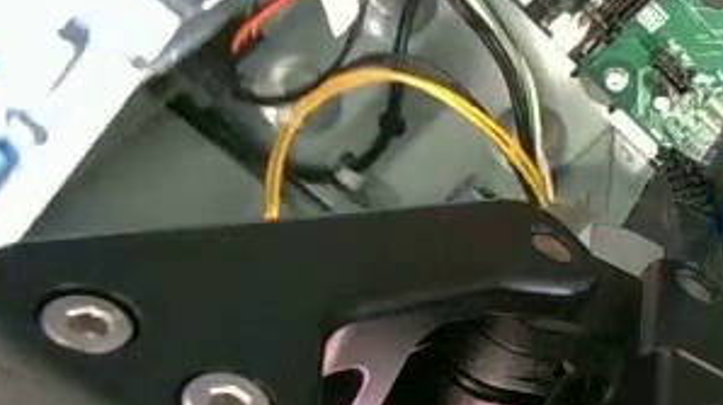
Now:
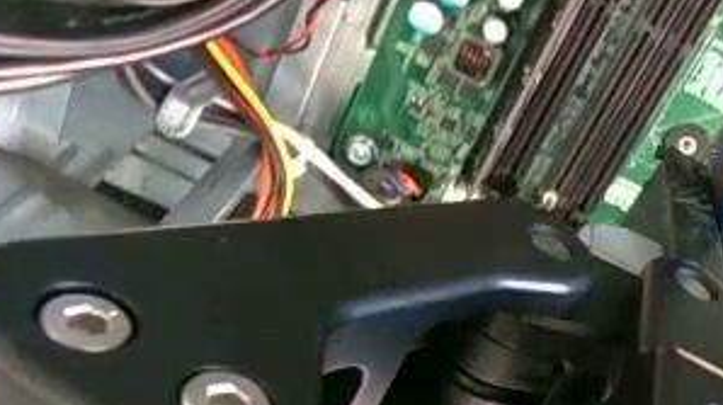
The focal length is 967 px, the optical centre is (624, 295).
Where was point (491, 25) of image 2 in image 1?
out of view
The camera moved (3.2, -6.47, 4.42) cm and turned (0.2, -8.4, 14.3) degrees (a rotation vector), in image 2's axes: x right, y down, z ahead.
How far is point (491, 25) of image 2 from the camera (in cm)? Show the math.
Match in image 1: out of view, so can't triangulate
Depth by eye ≈ 22.2 cm
